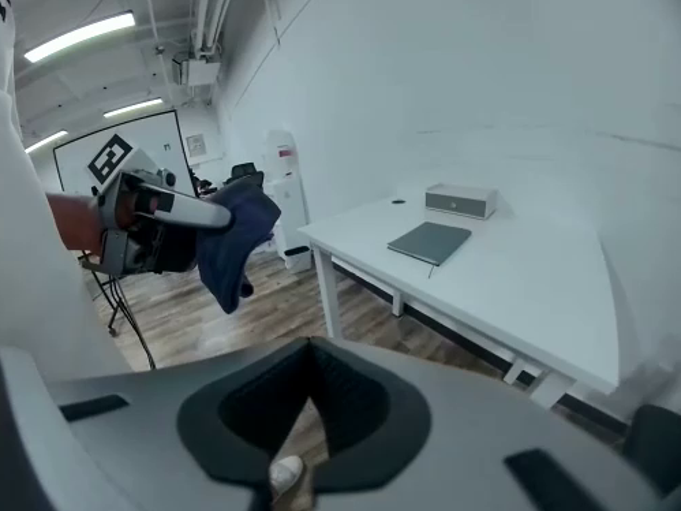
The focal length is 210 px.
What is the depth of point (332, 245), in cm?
59.9
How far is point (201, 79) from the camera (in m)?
2.605
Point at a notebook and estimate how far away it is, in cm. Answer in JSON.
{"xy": [433, 242], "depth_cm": 48.4}
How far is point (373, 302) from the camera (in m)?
1.299
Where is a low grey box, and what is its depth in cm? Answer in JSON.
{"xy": [468, 201], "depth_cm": 59.0}
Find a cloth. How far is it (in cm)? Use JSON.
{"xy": [223, 252], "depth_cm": 19.0}
